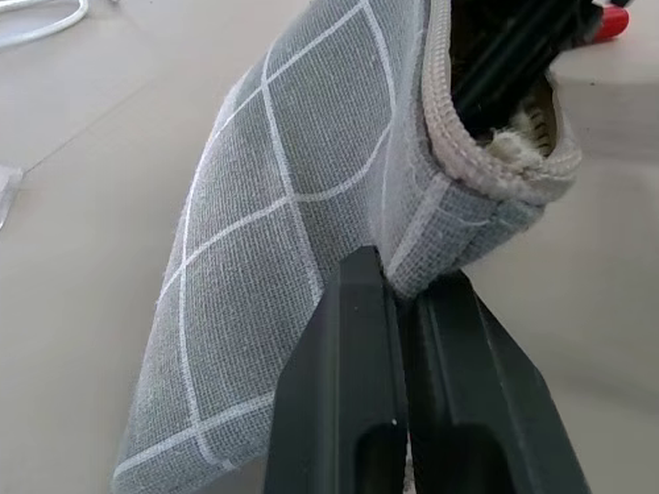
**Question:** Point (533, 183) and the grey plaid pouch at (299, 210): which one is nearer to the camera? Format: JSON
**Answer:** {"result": "point (533, 183)"}

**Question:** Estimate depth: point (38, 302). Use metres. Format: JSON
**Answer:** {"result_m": 0.175}

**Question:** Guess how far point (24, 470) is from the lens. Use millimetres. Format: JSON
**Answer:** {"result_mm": 126}

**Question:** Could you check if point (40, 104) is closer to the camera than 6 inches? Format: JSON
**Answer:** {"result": false}

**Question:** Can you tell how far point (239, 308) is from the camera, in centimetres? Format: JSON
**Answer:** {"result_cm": 11.7}

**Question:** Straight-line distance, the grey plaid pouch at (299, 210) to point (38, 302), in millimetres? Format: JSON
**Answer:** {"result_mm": 108}

